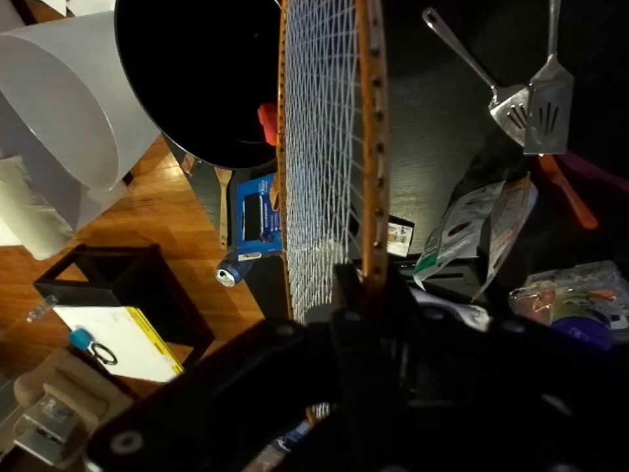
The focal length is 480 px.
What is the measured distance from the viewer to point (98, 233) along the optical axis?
3252 mm

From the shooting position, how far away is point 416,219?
960 mm

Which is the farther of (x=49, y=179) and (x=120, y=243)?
(x=120, y=243)

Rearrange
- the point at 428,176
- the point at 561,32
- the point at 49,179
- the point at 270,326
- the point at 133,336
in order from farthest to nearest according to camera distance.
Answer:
the point at 133,336, the point at 49,179, the point at 428,176, the point at 561,32, the point at 270,326

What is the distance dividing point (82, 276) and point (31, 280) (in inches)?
54.65

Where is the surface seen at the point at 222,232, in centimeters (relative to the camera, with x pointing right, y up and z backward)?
(-23.6, 0.9, -121.4)

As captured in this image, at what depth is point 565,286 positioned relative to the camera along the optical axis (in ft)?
2.858

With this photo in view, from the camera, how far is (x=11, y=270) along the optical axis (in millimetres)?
4482

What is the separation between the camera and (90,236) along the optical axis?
3320 millimetres

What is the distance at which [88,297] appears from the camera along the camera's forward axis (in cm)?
282.9

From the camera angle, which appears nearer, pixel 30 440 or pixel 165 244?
pixel 165 244

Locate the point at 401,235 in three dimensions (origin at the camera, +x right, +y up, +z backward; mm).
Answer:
(175, 2, -985)

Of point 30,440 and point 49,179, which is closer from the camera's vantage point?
point 49,179

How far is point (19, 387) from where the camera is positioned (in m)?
4.543

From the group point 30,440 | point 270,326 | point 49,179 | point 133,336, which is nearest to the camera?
point 270,326

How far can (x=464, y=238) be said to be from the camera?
730mm

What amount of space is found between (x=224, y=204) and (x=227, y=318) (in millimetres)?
2219

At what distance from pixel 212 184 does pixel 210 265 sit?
1.853m

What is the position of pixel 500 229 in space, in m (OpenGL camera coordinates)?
(0.286, 0.010, -0.765)

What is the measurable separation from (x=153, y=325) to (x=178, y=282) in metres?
0.351

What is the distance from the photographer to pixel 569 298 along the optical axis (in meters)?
0.859

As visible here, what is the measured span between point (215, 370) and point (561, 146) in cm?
74.7

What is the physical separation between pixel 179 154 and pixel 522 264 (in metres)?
0.771
